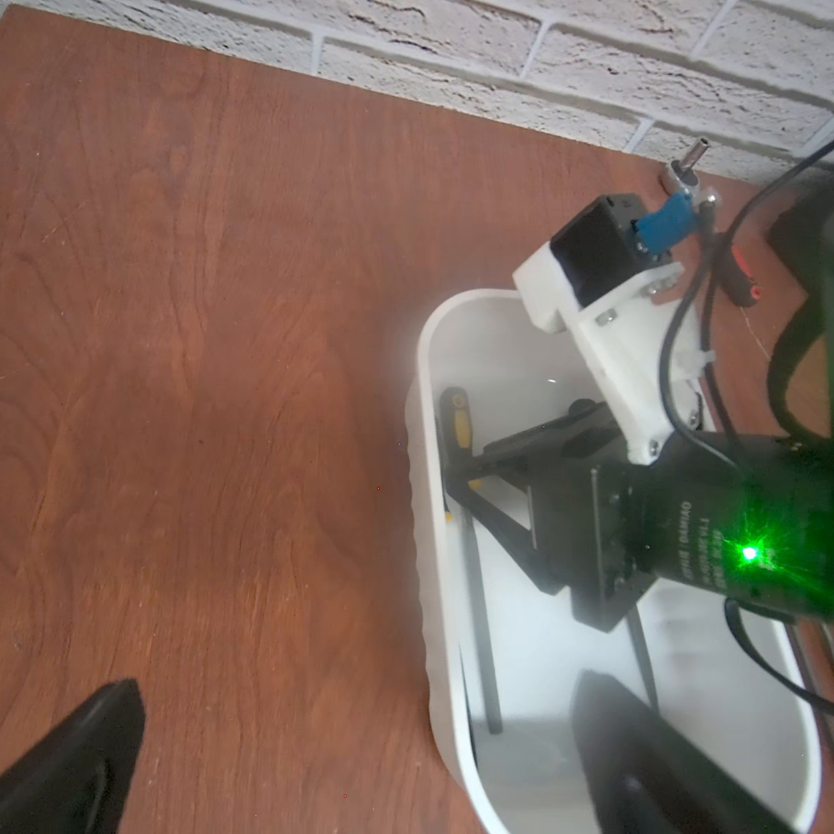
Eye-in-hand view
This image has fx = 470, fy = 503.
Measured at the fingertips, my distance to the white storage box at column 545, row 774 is 200 mm.
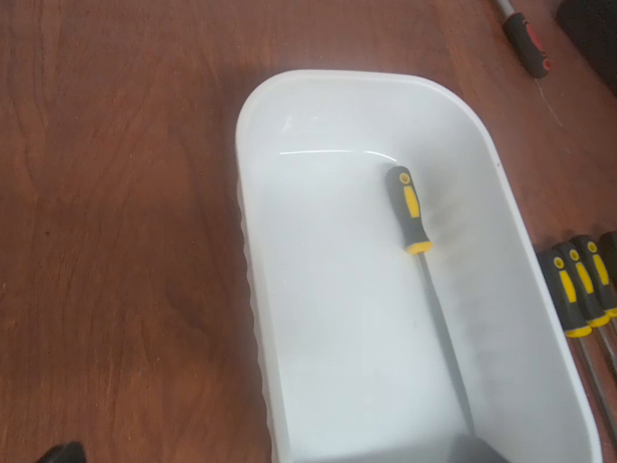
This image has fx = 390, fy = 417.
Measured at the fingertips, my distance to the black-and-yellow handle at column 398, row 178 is 234 mm.
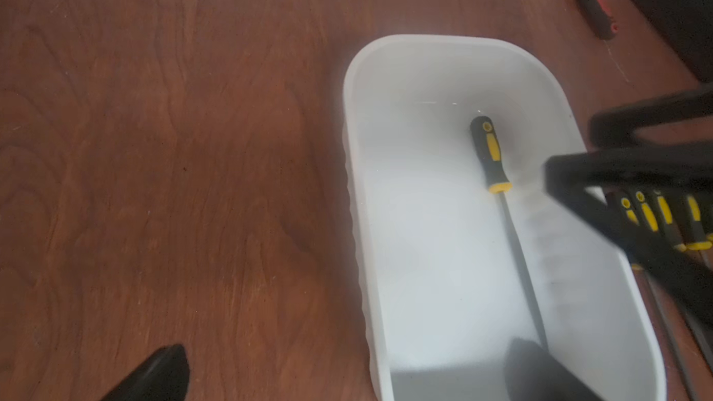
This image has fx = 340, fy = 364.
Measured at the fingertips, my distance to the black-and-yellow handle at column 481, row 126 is 238 mm.
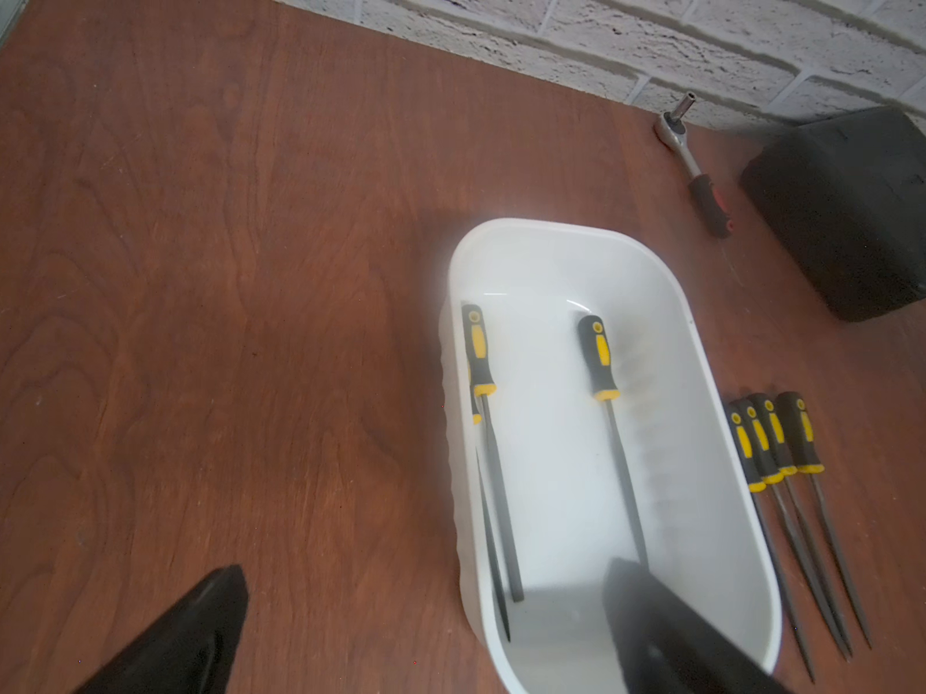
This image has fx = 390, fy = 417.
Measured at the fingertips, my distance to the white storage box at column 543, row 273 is 250 mm.
